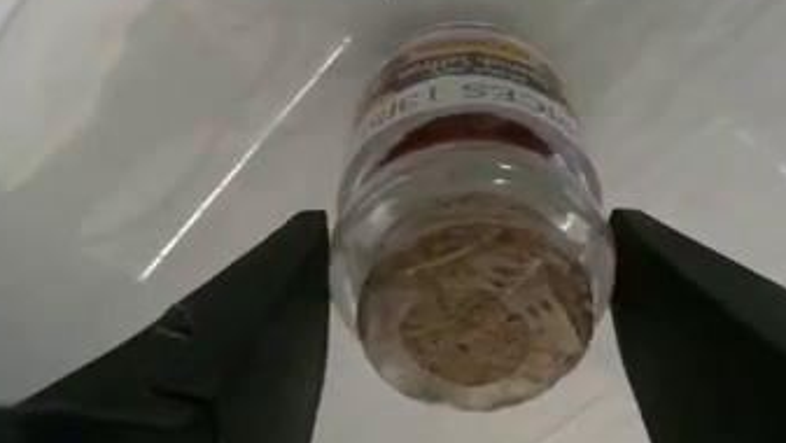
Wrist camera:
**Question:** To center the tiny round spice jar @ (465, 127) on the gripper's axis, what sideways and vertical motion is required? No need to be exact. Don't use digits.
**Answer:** zero centimetres to the left and two centimetres up

